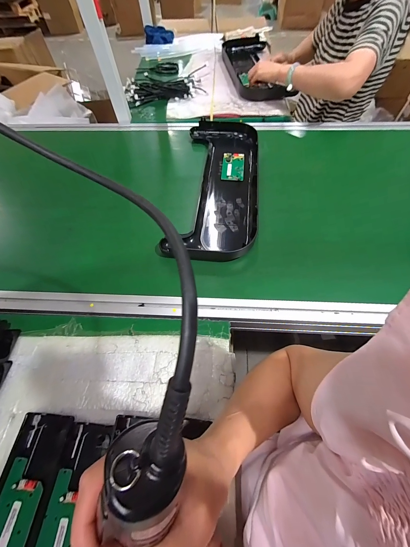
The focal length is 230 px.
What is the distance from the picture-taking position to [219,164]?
2.128ft

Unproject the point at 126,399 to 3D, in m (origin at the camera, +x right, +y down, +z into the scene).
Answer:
(-0.125, 0.202, 0.360)

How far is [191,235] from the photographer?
0.52 metres

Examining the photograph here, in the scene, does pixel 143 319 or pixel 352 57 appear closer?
pixel 143 319

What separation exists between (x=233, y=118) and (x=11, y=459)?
0.99 meters

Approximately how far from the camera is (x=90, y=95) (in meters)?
1.83

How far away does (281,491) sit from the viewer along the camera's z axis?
19.8 cm

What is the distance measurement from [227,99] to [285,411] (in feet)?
3.09

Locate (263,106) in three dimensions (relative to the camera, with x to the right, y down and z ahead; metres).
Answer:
(0.205, -0.580, 0.782)

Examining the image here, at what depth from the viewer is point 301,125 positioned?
76.5cm

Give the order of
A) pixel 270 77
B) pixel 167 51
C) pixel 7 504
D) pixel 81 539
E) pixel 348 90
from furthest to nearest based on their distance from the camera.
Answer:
pixel 167 51
pixel 270 77
pixel 348 90
pixel 7 504
pixel 81 539

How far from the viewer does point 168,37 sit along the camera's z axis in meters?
1.11

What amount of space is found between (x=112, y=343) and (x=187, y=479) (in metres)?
0.30

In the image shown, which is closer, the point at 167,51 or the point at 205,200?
the point at 205,200

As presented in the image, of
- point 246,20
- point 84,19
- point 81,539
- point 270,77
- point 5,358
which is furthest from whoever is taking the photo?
point 246,20

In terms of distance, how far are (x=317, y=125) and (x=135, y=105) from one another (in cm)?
65.7

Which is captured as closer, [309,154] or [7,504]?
[7,504]

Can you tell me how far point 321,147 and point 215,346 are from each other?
0.84 meters

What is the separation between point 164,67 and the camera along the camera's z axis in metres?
1.01

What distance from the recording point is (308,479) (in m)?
0.18

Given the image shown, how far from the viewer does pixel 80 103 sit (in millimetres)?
1347

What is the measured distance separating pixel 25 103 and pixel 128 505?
2.15m

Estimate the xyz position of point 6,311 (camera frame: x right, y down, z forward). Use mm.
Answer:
(-402, 76, 456)
